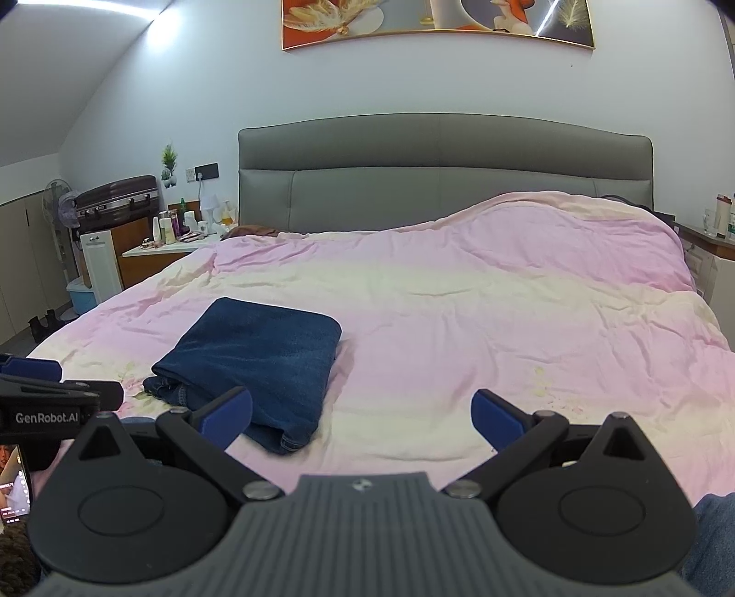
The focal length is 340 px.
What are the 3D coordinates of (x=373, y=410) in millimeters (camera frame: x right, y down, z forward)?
(12, 131, 425)

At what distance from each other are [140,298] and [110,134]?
1.938m

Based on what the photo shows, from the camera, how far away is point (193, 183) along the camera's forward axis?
5.595 ft

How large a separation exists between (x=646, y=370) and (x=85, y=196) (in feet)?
8.406

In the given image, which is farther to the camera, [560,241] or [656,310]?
[560,241]

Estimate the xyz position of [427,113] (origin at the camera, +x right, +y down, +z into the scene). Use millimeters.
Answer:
(276, -851, 1297)

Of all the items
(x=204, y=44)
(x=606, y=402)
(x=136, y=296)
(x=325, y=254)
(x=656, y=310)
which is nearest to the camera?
(x=606, y=402)

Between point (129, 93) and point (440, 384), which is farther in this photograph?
point (129, 93)

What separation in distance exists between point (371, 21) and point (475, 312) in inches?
54.64

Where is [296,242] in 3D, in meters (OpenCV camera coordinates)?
(-0.227, -0.223, 1.119)

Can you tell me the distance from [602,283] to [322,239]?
90.6 centimetres

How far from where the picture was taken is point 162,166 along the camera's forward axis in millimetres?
1708

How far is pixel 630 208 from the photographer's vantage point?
2.555 feet

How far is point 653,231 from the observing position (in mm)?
704

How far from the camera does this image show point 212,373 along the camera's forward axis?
44.1 centimetres

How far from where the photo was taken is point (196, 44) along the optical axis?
1330 millimetres

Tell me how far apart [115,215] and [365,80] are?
1528 mm

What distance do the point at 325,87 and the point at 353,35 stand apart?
0.296 metres

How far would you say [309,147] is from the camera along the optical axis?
1.363 meters

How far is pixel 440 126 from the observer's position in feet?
3.990

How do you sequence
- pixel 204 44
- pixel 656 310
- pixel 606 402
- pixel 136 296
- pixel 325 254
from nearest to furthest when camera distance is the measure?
pixel 606 402
pixel 656 310
pixel 136 296
pixel 325 254
pixel 204 44

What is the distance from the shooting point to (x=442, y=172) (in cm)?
125.1

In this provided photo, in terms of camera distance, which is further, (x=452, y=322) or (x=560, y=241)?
(x=560, y=241)
